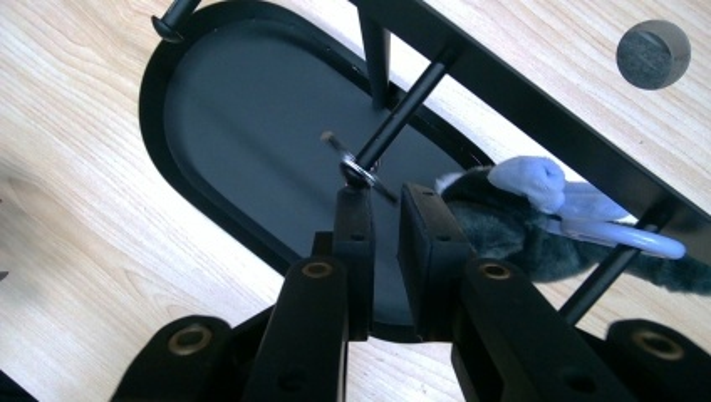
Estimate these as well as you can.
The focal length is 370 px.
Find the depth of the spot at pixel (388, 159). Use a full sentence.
The camera sees the spot at pixel (388, 159) at a depth of 27.4 cm.
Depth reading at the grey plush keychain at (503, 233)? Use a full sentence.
The range from the camera to the grey plush keychain at (503, 233) is 12.9 cm.
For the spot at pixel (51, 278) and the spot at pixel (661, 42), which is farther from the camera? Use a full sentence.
Comparing the spot at pixel (51, 278) with the spot at pixel (661, 42), the object at greater depth is the spot at pixel (51, 278).
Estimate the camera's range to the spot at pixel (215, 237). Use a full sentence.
From the lens, the spot at pixel (215, 237) is about 29.0 cm away.
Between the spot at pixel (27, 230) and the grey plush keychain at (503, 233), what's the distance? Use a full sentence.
The grey plush keychain at (503, 233) lies at a distance from the spot at pixel (27, 230) of about 37.3 cm.
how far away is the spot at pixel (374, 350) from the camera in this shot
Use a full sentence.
From the look of it, the spot at pixel (374, 350) is 28.3 cm from the camera.
